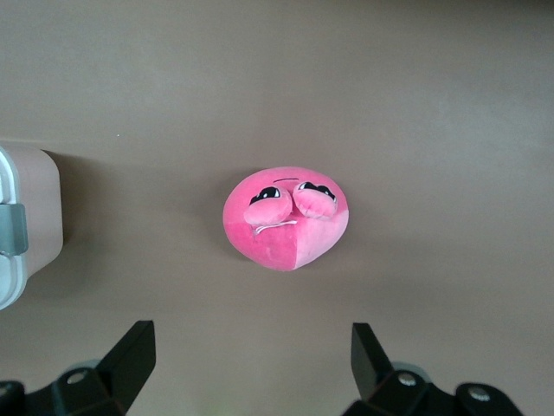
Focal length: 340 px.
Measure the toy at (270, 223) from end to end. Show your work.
Physical size ≈ 17.7 cm
Edge pixels: (231, 243), (340, 189)
Apparent size = √((340 - 231)² + (243 - 189)²) = 122 px
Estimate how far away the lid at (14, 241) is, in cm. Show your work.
Physical size ≈ 18.0 cm
Edge pixels: (14, 164), (14, 301)
Apparent size = 301 - 164 = 137 px
Depth = focal length · physical size / apparent size = 340 · 18.0 / 137 = 44.7 cm
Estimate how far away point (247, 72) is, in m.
0.533
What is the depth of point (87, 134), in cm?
54.2
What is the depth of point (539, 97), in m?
0.556
